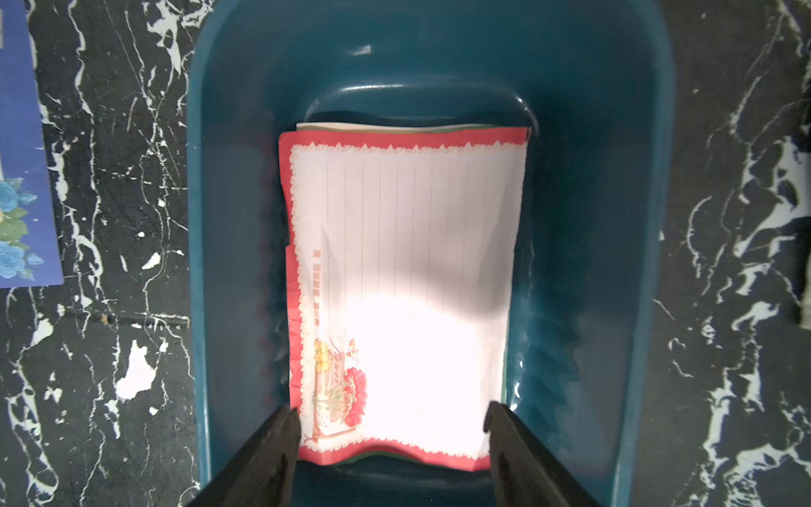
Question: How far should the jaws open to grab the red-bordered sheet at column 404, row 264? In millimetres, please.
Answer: The breadth of the red-bordered sheet at column 404, row 264 is about 118 mm.

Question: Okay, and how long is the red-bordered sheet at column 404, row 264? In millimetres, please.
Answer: Measured along its longest side, the red-bordered sheet at column 404, row 264 is about 166 mm.

